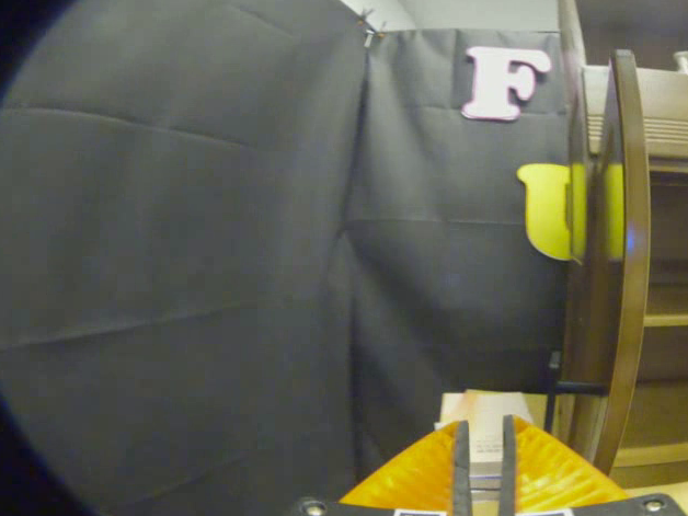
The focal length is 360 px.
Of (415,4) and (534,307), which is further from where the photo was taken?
(415,4)

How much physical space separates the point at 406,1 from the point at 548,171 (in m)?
2.342

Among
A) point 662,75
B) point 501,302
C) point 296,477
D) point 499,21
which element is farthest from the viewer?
point 499,21

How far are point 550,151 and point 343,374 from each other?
92.4cm

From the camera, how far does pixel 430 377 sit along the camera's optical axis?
3.155ft

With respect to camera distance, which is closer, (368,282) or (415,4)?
(368,282)

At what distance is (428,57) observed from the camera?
39.05 inches

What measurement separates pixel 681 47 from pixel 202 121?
116.9 cm

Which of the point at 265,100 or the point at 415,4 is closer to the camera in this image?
the point at 265,100

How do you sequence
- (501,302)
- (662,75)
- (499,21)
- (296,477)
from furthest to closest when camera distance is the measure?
(499,21)
(501,302)
(296,477)
(662,75)

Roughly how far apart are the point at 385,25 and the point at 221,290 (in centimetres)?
125.2

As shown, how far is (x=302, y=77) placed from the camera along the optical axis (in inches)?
34.76

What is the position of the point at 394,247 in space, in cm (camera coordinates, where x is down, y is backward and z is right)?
(-3.5, -98.1, 14.4)

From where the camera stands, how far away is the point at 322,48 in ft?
3.061

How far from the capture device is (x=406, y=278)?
0.972 meters

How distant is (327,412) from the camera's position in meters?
0.832

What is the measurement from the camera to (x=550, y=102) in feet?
2.718

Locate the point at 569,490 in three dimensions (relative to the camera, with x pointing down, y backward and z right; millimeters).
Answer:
(76, -62, 52)

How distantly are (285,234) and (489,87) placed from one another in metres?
0.794

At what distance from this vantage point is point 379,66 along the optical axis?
3.415 feet

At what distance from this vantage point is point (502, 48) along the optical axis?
889mm

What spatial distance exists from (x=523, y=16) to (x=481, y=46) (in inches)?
59.68

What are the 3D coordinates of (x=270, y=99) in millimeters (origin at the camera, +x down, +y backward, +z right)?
(-438, -803, -226)
